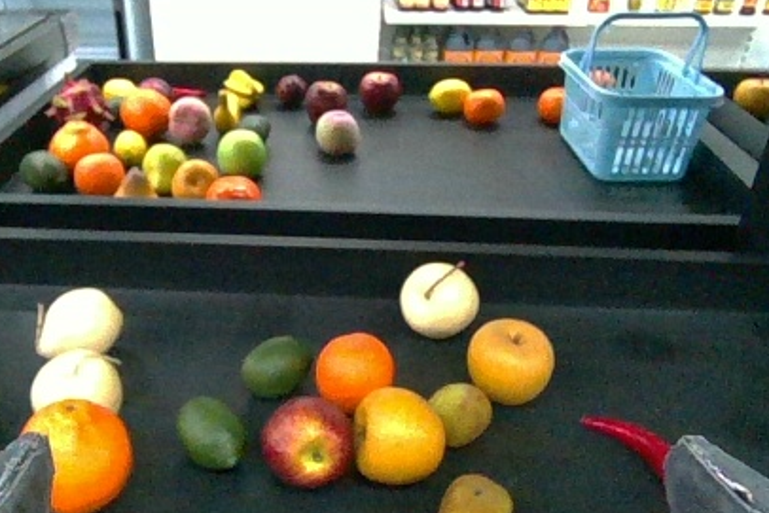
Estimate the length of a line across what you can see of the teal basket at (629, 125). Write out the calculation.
True span ≈ 26.3 cm
Edge pixels: (565, 97), (722, 97)
Span in the image = 722 - 565 = 157 px
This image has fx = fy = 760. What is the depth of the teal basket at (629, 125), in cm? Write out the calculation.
Distance = focal length · true span / span in the image = 760 · 26.3 / 157 = 127.3 cm
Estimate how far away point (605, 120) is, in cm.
124.0
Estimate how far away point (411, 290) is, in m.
0.860
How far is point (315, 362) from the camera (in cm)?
82.4
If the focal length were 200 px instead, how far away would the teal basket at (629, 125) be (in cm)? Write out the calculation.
Distance = focal length · true span / span in the image = 200 · 26.3 / 157 = 33.5 cm
